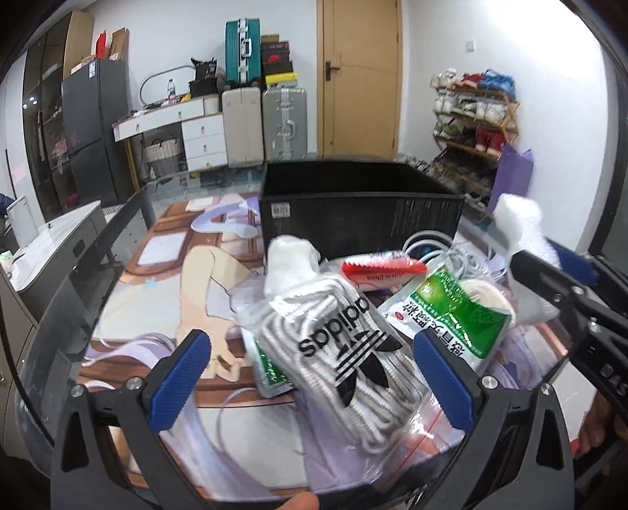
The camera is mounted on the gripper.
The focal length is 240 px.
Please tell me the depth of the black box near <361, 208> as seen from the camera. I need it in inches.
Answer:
The black box near <361, 208> lies at roughly 6.6 inches from the camera.
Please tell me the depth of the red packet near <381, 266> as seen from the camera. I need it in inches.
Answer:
The red packet near <381, 266> lies at roughly 5.7 inches from the camera.
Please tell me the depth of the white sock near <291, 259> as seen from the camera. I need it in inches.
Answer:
The white sock near <291, 259> lies at roughly 6.1 inches from the camera.
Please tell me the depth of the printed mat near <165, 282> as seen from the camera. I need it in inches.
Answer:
The printed mat near <165, 282> lies at roughly 7.9 inches from the camera.
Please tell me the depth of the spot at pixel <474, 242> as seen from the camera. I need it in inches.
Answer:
The spot at pixel <474, 242> lies at roughly 10.3 inches from the camera.
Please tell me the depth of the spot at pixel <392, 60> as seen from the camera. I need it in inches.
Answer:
The spot at pixel <392, 60> lies at roughly 71.0 inches from the camera.
